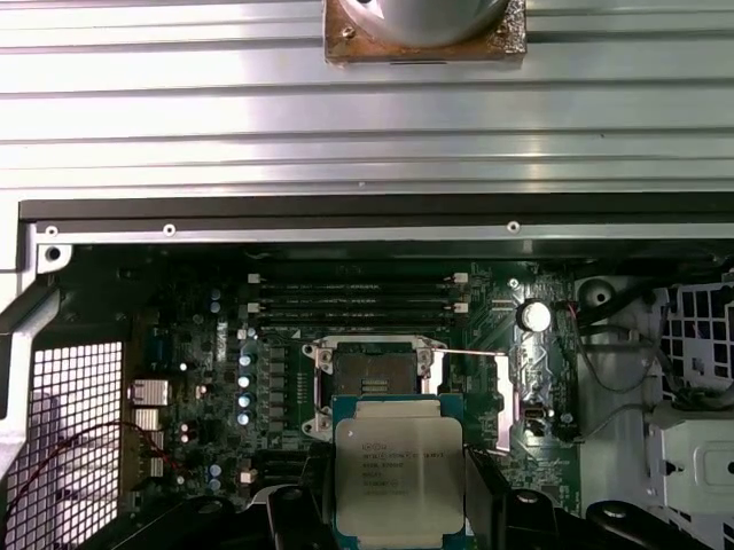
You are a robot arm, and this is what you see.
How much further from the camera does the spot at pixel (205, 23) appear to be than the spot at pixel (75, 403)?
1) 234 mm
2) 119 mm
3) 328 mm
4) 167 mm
2
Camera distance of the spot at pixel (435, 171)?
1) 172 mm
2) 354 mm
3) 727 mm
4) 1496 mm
2
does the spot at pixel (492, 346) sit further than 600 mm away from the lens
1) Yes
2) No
2
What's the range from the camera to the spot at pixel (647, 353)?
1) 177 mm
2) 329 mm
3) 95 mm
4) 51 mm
2
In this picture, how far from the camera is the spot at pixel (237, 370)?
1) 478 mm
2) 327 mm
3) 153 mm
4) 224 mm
2
